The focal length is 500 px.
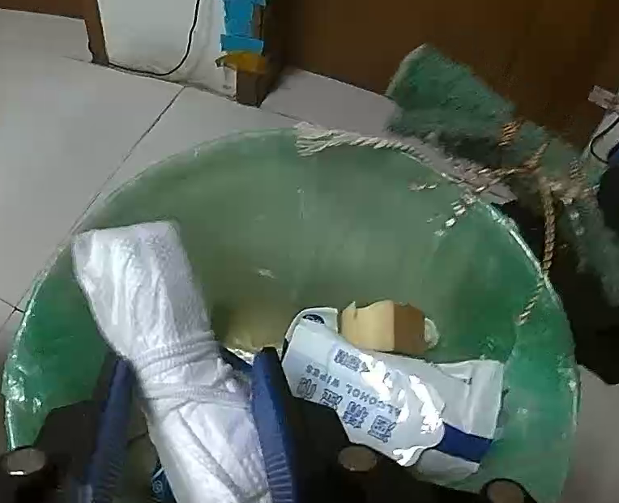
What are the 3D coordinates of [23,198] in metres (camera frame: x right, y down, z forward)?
(-0.696, -0.135, 1.073)

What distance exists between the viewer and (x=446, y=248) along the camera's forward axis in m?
0.273

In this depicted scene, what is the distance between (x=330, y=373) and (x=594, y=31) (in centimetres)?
123.9

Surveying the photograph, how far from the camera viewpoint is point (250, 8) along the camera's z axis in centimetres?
109.3

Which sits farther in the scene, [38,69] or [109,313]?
[38,69]

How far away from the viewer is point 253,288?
314 mm

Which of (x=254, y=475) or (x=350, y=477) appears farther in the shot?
(x=254, y=475)

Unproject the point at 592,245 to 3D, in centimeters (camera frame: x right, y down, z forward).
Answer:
(8.8, -0.2, 13.4)

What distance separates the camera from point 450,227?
26.5 cm

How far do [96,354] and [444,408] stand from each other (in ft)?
0.563

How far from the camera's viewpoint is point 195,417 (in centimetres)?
11.3

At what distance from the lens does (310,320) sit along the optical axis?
0.886ft

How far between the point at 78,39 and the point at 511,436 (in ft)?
5.628

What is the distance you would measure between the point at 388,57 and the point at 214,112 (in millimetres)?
526

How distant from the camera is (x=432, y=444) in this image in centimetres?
22.7

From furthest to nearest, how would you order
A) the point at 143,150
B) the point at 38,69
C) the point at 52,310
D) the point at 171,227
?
the point at 38,69
the point at 143,150
the point at 52,310
the point at 171,227

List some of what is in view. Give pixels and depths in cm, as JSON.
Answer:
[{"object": "knotted white plastic bag", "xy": [165, 343], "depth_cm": 11.7}, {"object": "alcohol wipes packet", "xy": [382, 398], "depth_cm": 23.9}, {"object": "green-lined trash bin", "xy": [531, 279], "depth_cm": 23.2}]

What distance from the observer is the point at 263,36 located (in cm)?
116.9
